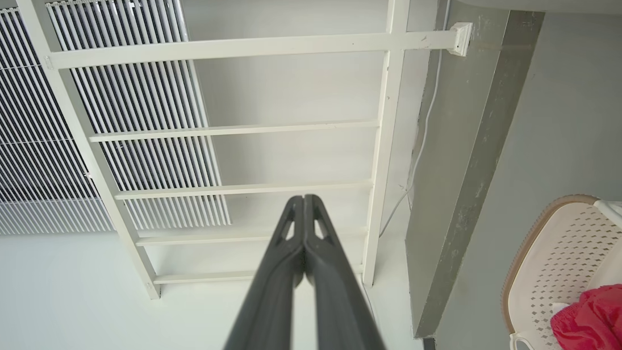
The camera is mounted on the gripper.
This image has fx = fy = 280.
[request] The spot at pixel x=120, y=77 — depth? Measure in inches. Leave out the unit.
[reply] 28.4
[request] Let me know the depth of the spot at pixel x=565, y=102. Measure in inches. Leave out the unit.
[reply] 20.1
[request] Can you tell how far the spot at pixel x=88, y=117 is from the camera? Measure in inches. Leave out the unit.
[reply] 30.1
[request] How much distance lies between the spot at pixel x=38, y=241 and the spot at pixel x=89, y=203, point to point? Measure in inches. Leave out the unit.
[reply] 12.5
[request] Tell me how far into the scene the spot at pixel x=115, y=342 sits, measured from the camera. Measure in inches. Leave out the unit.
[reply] 38.5
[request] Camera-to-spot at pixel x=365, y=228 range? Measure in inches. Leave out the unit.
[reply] 38.3
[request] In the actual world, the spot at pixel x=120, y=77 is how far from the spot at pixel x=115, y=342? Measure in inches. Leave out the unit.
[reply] 38.0
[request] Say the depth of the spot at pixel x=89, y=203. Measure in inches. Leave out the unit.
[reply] 41.0
